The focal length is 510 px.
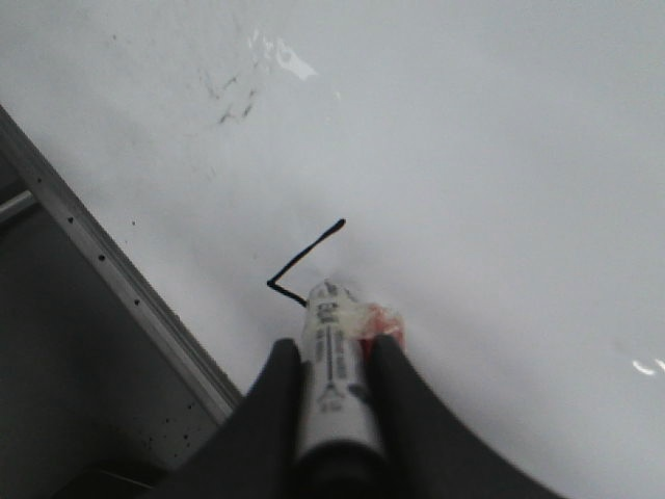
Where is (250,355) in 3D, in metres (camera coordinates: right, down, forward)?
(-0.038, 0.052, 0.226)

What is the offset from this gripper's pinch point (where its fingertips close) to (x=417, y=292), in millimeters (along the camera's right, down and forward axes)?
(29, -12, 70)

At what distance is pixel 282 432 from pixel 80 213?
236mm

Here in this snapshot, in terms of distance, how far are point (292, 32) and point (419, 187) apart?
81mm

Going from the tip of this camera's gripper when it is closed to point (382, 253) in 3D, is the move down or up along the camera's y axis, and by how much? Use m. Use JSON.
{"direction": "up", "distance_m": 0.026}

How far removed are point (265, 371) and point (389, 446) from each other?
28 mm

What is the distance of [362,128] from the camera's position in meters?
0.192

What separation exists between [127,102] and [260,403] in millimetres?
210

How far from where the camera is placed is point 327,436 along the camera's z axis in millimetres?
79

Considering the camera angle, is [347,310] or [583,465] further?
[583,465]

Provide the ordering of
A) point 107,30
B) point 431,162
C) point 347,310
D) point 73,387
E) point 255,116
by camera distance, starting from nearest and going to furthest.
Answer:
1. point 347,310
2. point 431,162
3. point 255,116
4. point 107,30
5. point 73,387

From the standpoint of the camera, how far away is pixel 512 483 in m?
0.062

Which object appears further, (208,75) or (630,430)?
(208,75)

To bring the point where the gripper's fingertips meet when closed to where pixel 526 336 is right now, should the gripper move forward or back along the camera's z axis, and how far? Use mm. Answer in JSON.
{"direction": "forward", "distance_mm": 54}

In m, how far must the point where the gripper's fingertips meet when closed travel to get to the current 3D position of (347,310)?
0.015

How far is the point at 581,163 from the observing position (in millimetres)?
159

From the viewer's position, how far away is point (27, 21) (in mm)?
282

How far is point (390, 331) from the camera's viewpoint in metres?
0.181

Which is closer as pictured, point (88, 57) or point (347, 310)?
point (347, 310)

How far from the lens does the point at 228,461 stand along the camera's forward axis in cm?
6.9

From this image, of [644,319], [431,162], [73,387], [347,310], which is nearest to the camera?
[347,310]

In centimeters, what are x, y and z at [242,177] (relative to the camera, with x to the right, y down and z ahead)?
(-4.1, -2.7, 22.1)

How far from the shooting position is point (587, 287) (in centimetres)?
16.1

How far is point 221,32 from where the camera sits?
0.720ft

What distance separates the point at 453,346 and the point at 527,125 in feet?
0.262

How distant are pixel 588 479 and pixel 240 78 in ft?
0.647

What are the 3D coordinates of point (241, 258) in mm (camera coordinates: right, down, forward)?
(-42, 9, 224)
